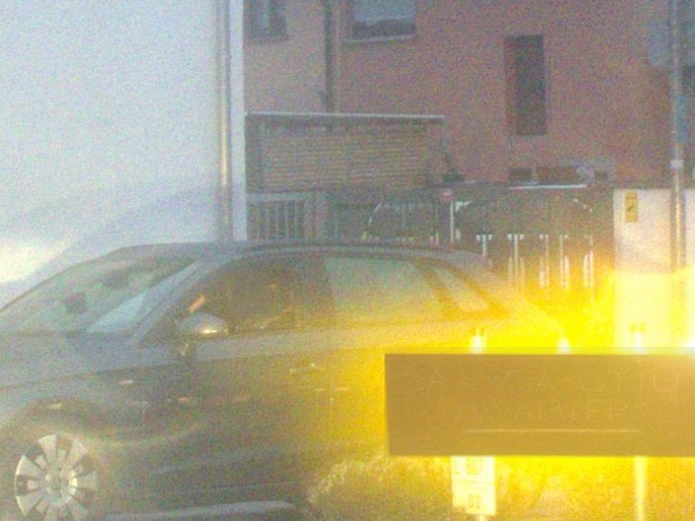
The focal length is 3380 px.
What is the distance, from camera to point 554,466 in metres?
13.1

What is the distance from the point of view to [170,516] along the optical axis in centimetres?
1322

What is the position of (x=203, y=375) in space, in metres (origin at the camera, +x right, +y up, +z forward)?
(-0.66, -0.53, 15.49)

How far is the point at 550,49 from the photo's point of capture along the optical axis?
5006 cm

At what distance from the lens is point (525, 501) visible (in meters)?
14.6

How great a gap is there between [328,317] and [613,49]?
107 feet

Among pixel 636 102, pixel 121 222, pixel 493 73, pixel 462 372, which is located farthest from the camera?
pixel 493 73

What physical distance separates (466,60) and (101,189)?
27029 mm

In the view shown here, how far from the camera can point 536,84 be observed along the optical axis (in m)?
50.2

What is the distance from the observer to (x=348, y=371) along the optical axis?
1313cm

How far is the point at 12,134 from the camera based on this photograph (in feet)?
80.2

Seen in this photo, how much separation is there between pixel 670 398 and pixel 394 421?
1.10 meters

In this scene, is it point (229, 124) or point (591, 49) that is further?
point (591, 49)

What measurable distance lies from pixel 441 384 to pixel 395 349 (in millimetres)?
318

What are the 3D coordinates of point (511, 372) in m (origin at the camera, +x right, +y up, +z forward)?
(0.63, -0.43, 13.09)

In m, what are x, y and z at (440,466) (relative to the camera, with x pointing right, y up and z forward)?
(0.36, -0.79, 13.06)

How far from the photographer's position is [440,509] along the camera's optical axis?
1307cm

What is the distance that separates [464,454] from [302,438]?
2.09ft

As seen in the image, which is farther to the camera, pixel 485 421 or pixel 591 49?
pixel 591 49

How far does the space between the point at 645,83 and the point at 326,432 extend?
3533cm

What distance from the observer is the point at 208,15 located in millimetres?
25603

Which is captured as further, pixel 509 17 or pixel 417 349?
pixel 509 17

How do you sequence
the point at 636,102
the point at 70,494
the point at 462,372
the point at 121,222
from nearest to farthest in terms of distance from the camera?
the point at 462,372
the point at 70,494
the point at 121,222
the point at 636,102
